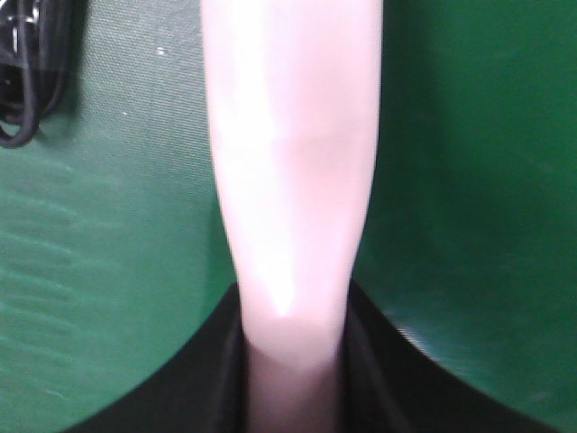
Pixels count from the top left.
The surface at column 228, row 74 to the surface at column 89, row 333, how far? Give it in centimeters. 18.7 cm
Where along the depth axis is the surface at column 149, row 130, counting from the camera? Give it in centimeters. 19.1 cm
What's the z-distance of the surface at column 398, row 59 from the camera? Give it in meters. 0.178 m
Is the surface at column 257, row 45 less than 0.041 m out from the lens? No
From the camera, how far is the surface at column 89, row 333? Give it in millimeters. 225 mm
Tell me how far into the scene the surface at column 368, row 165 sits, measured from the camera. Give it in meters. 0.098 m
